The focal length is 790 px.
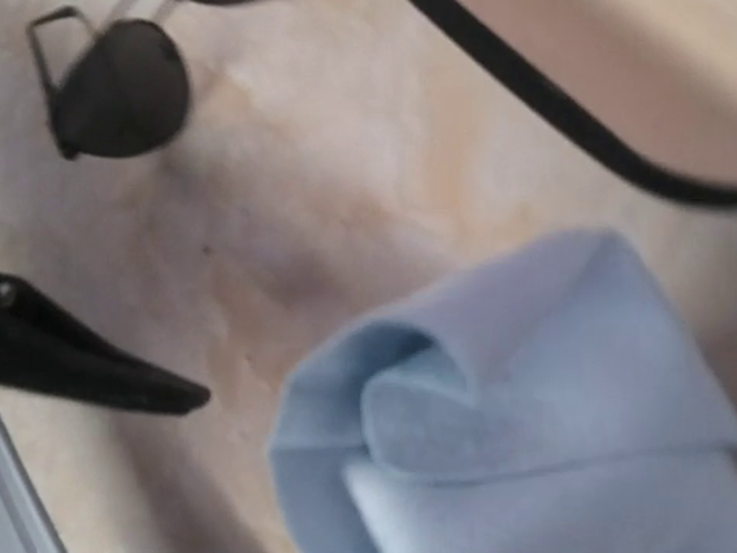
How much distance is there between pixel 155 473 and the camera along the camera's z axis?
0.273 m

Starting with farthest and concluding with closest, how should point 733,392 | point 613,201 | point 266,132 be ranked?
point 266,132 > point 613,201 > point 733,392

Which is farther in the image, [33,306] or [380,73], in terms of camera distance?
[380,73]

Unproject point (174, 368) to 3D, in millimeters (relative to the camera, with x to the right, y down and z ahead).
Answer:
(-69, 33, 278)

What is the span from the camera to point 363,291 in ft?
0.762

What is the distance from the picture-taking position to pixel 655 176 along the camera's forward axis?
136mm

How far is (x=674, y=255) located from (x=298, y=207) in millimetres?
124

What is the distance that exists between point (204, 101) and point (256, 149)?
0.141ft

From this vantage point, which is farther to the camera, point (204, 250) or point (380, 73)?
point (204, 250)

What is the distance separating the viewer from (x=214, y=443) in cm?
25.7

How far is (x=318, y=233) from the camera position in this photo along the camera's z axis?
248 millimetres

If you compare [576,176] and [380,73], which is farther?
[380,73]

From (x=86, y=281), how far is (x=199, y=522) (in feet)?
0.406

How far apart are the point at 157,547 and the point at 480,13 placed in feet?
0.674

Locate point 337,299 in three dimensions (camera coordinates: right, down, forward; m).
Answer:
(-0.009, 0.007, 0.238)

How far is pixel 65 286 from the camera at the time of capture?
0.336 metres

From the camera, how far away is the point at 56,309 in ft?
0.686

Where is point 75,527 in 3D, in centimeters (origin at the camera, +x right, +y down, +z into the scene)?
(-11.6, 9.9, 29.7)

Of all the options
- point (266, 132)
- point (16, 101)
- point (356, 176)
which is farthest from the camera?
point (16, 101)

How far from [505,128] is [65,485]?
8.80 inches

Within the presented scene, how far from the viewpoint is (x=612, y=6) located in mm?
201

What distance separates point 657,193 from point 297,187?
0.144 metres

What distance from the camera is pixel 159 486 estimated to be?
270 millimetres
